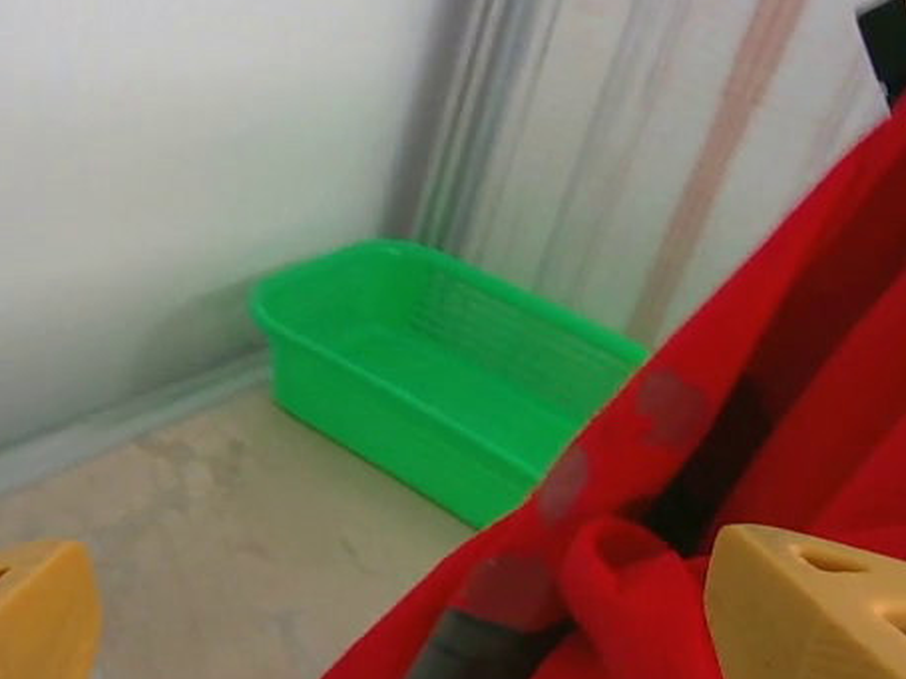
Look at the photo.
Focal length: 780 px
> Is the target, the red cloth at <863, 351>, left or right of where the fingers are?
Right
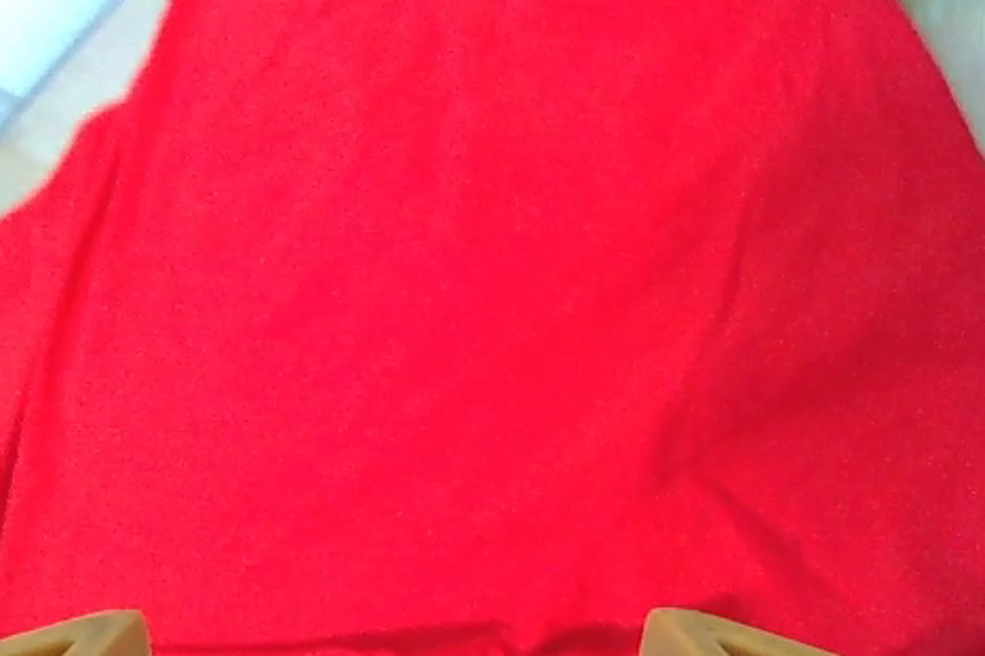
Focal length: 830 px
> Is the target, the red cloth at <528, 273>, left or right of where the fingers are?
Right
